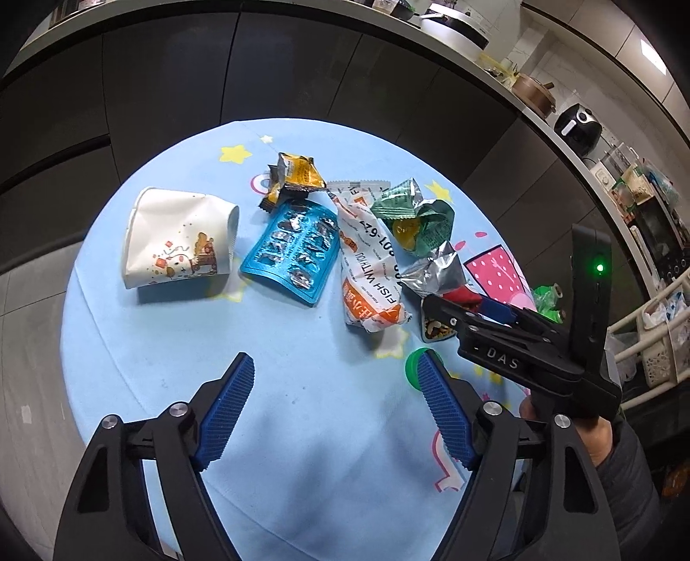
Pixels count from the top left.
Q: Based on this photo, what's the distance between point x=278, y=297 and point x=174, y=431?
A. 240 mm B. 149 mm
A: B. 149 mm
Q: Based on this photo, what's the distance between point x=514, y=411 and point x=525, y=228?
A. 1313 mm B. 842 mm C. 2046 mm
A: A. 1313 mm
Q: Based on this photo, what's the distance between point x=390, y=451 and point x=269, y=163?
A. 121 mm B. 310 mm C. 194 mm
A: B. 310 mm
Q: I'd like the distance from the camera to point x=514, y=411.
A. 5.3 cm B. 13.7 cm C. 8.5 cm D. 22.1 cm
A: D. 22.1 cm
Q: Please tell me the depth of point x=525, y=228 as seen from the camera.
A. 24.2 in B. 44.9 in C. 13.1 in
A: B. 44.9 in
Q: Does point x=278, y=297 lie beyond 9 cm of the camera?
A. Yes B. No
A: A. Yes
